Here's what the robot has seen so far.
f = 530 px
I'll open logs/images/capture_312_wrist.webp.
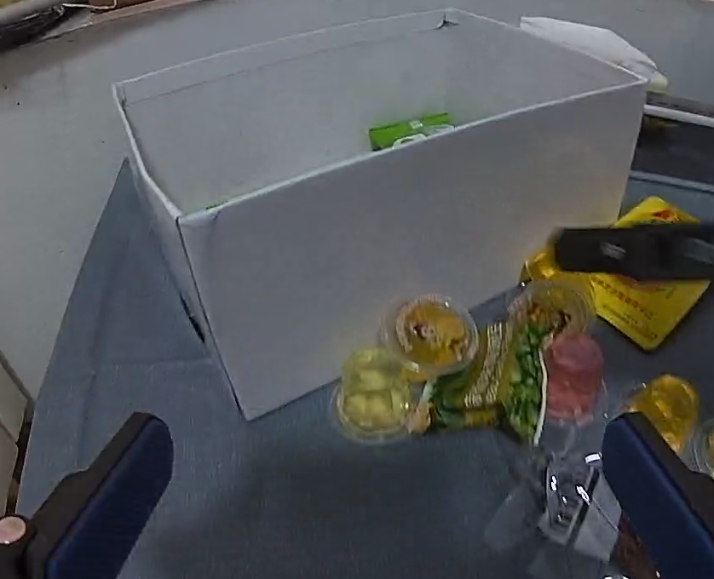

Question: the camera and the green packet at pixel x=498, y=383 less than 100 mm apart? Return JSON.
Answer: {"answer": false}

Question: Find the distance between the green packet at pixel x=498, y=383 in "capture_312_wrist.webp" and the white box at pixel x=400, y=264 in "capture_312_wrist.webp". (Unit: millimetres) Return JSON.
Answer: {"answer_mm": 72}

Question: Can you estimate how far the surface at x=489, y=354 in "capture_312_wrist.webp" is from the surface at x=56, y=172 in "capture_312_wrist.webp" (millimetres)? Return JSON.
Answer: {"answer_mm": 571}

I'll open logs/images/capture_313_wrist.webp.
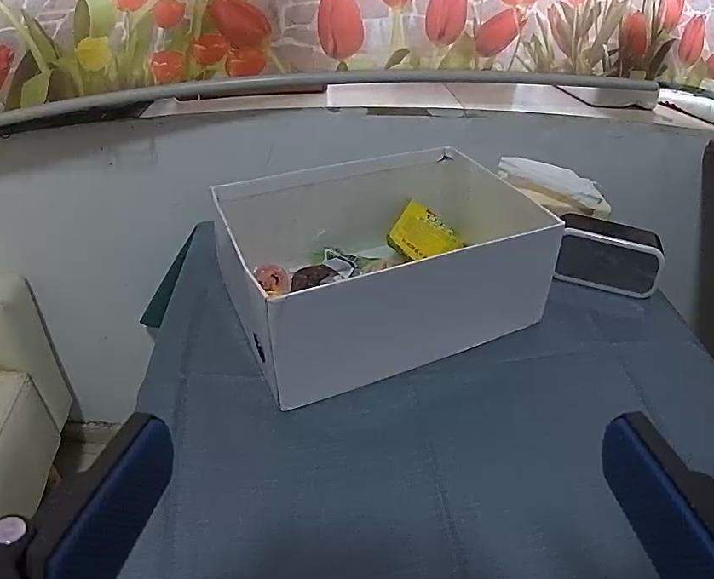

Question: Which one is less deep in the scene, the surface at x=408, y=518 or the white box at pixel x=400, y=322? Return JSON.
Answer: {"answer": "surface at x=408, y=518"}

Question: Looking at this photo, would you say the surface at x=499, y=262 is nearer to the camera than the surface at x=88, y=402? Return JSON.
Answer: {"answer": true}

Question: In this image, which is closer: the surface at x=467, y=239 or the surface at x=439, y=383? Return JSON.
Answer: {"answer": "surface at x=439, y=383"}

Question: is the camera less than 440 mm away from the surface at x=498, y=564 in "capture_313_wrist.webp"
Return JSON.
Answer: {"answer": true}

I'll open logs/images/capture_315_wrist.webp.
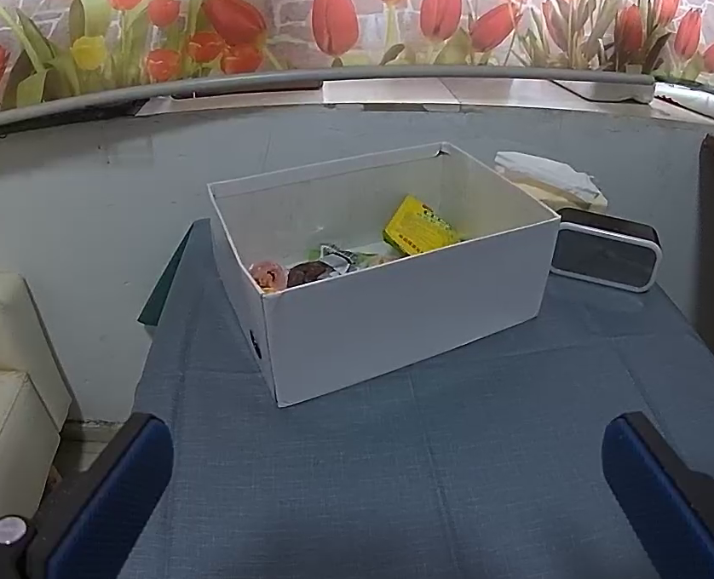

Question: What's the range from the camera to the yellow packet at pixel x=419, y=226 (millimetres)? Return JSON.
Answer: {"answer_mm": 563}

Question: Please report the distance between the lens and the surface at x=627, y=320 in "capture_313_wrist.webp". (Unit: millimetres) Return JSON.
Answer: {"answer_mm": 522}

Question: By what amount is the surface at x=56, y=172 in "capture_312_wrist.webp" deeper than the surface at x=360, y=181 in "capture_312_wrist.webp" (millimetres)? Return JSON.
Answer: {"answer_mm": 360}

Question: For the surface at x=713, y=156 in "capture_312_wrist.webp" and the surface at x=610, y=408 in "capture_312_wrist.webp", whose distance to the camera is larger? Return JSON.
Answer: {"answer": "surface at x=713, y=156 in \"capture_312_wrist.webp\""}

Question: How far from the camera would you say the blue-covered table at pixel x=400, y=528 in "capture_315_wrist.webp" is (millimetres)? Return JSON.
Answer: {"answer_mm": 341}

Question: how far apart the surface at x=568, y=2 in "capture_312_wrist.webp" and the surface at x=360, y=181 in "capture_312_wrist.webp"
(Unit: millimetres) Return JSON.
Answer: {"answer_mm": 512}

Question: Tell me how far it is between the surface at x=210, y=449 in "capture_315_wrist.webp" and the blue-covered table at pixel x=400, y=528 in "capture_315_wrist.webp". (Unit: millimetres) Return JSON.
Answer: {"answer_mm": 161}

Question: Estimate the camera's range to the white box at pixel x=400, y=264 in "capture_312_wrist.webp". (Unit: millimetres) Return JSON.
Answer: {"answer_mm": 247}

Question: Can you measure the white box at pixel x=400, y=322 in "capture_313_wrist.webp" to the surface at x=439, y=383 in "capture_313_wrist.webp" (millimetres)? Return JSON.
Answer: {"answer_mm": 75}

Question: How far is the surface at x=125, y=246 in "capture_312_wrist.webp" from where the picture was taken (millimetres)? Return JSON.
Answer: {"answer_mm": 368}

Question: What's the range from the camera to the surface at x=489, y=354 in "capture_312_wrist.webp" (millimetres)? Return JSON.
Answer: {"answer_mm": 246}

